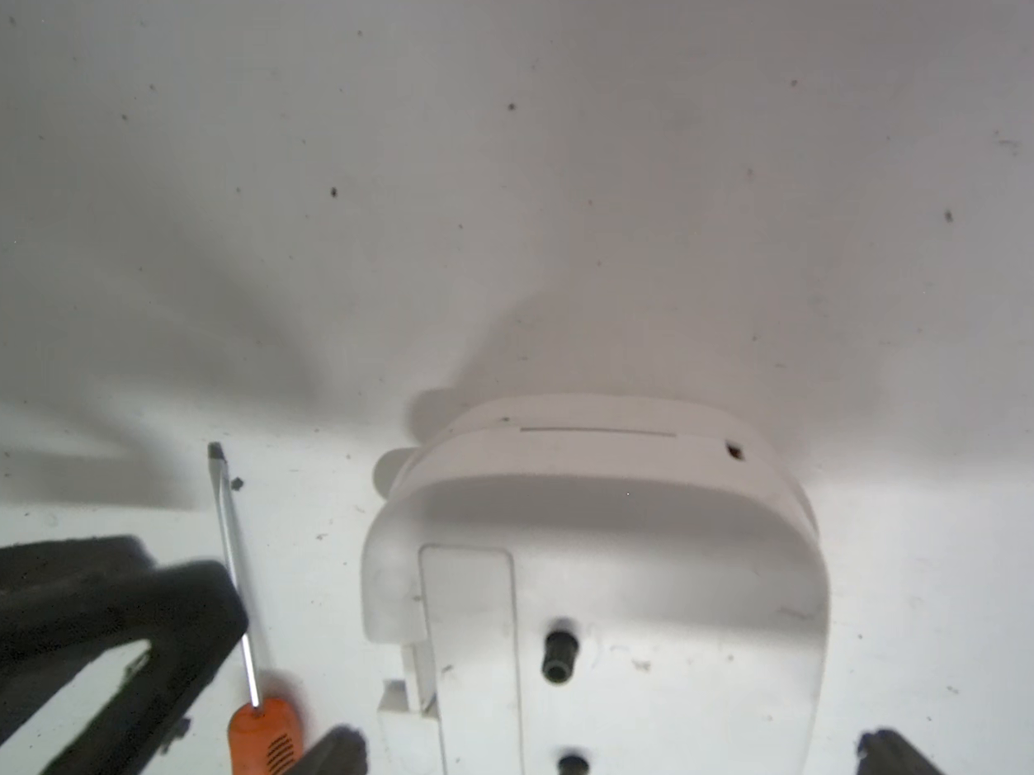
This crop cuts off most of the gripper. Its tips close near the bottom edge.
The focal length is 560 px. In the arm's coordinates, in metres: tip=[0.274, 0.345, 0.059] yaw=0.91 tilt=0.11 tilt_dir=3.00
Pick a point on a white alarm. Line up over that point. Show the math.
White alarm: at (594, 569)
Where the gripper would land: (608, 690)
Gap right in the picture ≈ -0.002 m
Gap up in the picture ≈ 0.026 m
Picture right, in the arm's axes = (cos(yaw), sin(yaw)) = (cos(0.91), sin(0.91)) = (0.614, 0.790)
Picture up, in the arm's axes = (-sin(yaw), cos(yaw)) = (-0.790, 0.614)
Move = gap right · picture right + gap up · picture up = -0.002 · (0.614, 0.790) + 0.026 · (-0.790, 0.614) = (-0.022, 0.014) m
Goal = tip + move = (0.274, 0.345) + (-0.022, 0.014) = (0.252, 0.359) m
Distance to move = √((-0.022)² + 0.014²) = 0.026 m
Lined up before the move (within 0.02 m)? 0.026 ≥ 0.02, so no
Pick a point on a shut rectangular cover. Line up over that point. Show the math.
Shut rectangular cover: at (473, 671)
Where the gripper would land: (608, 690)
Gap right in the picture ≈ -0.027 m
Gap up in the picture ≈ 0.003 m
Picture right, in the arm's axes = (cos(yaw), sin(yaw)) = (cos(0.91), sin(0.91)) = (0.614, 0.790)
Picture up, in the arm's axes = (-sin(yaw), cos(yaw)) = (-0.790, 0.614)
Move = gap right · picture right + gap up · picture up = -0.027 · (0.614, 0.790) + 0.003 · (-0.790, 0.614) = (-0.019, -0.019) m
Goal = tip + move = (0.274, 0.345) + (-0.019, -0.019) = (0.255, 0.326) m
Distance to move = √((-0.019)² + (-0.019)²) = 0.027 m
Lined up before the move (within 0.02 m)? 0.027 ≥ 0.02, so no
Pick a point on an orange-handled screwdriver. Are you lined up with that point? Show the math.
Orange-handled screwdriver: at (263, 749)
Where the gripper would land: (608, 690)
Gap right in the picture ≈ -0.098 m
Gap up in the picture ≈ -0.051 m
Picture right, in the arm's axes = (cos(yaw), sin(yaw)) = (cos(0.91), sin(0.91)) = (0.614, 0.790)
Picture up, in the arm's axes = (-sin(yaw), cos(yaw)) = (-0.790, 0.614)
Move = gap right · picture right + gap up · picture up = -0.098 · (0.614, 0.790) + (-0.051) · (-0.790, 0.614) = (-0.020, -0.109) m
Goal = tip + move = (0.274, 0.345) + (-0.020, -0.109) = (0.254, 0.236) m
Distance to move = √((-0.020)² + (-0.109)²) = 0.111 m
Lined up (within 0.02 m)? 0.111 ≥ 0.02, so no
